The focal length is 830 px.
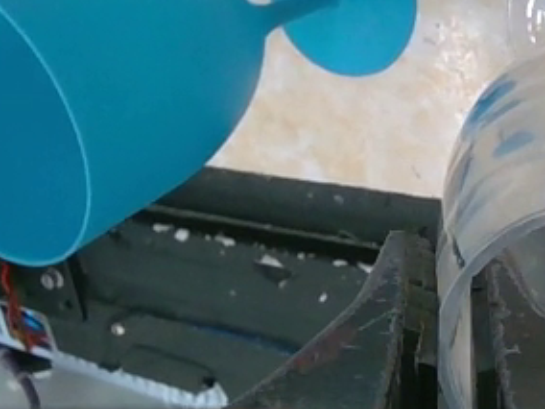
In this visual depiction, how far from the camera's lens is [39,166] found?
269 millimetres

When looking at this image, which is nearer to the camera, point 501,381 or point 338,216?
point 501,381

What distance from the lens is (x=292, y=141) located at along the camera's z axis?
406 mm

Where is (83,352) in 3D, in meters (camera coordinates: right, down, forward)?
(-0.118, 0.096, 0.602)

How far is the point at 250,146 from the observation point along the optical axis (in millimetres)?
426

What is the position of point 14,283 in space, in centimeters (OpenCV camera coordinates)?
(-16.4, 5.0, 61.1)

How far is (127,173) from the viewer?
228 mm

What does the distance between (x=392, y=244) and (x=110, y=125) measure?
10.5 cm

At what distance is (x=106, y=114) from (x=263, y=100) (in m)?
0.194

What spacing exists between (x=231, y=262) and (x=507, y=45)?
0.709 ft

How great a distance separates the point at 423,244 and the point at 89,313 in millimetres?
468

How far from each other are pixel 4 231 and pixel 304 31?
6.35 inches

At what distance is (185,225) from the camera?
48.6cm

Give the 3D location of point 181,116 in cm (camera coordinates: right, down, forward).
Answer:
(-2.4, -2.5, 23.9)

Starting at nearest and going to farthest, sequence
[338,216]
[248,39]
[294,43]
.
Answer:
1. [248,39]
2. [294,43]
3. [338,216]

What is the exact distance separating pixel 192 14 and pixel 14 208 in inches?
2.99

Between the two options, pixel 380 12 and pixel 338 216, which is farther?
pixel 338 216

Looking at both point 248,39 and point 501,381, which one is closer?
point 501,381

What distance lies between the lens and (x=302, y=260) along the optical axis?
434 millimetres

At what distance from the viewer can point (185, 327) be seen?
0.516 m

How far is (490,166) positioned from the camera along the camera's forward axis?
0.133 metres

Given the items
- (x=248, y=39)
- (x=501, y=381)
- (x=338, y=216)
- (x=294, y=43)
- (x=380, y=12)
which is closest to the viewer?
(x=501, y=381)

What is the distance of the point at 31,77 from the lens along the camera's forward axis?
10.62 inches
